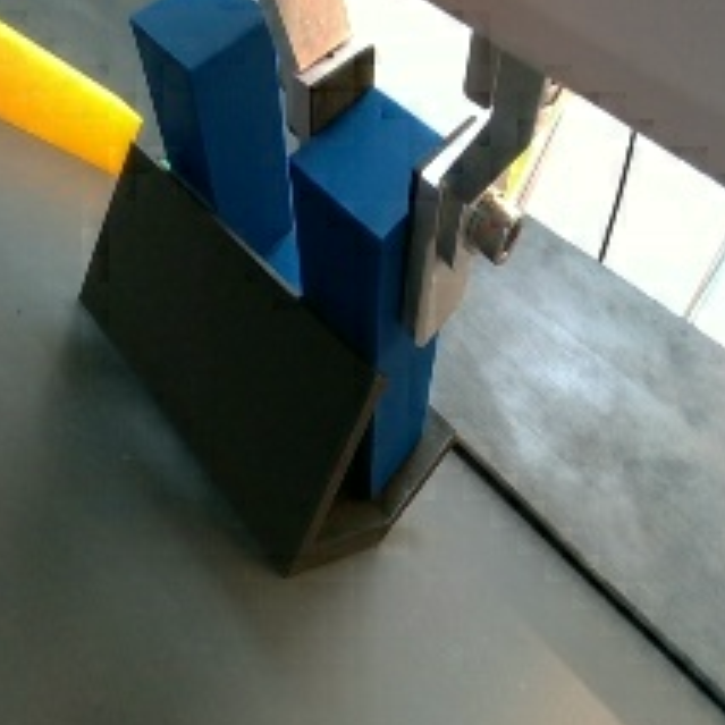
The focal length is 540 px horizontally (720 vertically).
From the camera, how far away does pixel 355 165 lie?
126 mm

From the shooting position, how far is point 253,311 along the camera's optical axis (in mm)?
154

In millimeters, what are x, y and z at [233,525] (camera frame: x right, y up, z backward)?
(-36, -34, -146)

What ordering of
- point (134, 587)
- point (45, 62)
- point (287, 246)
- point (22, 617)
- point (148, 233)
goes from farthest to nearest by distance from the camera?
1. point (45, 62)
2. point (287, 246)
3. point (148, 233)
4. point (134, 587)
5. point (22, 617)

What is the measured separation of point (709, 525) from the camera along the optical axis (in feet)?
1.081

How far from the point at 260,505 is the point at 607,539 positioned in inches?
10.08

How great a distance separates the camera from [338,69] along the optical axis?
12.9 cm

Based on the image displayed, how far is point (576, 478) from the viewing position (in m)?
0.347

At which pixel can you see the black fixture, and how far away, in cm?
(212,372), 16.0 cm

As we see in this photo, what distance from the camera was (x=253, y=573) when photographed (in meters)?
0.136

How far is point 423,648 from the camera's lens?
0.158 metres

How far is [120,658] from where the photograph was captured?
9.4 centimetres

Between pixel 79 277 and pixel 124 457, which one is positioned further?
pixel 79 277

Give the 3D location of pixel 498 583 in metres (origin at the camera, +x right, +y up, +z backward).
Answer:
(0.059, -0.072, -0.231)

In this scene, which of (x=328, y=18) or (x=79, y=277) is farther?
(x=79, y=277)

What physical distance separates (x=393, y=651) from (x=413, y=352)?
6.3 centimetres

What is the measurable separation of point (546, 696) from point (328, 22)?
0.170m

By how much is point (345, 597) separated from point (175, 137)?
0.391 ft
